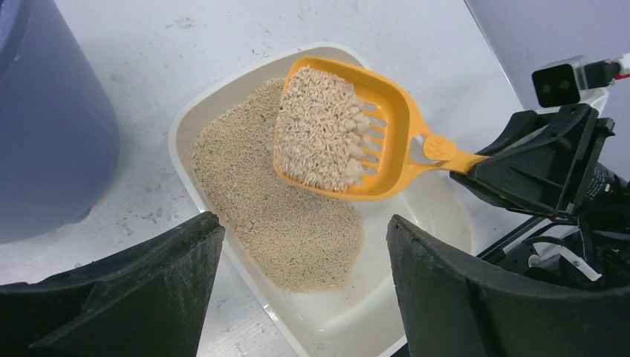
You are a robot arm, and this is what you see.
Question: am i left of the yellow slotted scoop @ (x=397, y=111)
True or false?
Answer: true

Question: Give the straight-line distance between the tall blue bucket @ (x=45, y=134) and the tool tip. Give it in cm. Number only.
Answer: 17.4

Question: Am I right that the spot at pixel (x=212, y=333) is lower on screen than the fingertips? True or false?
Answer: true

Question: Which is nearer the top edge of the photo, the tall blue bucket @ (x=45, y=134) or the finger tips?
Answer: the tall blue bucket @ (x=45, y=134)

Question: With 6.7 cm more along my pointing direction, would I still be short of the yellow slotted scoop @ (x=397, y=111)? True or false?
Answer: true

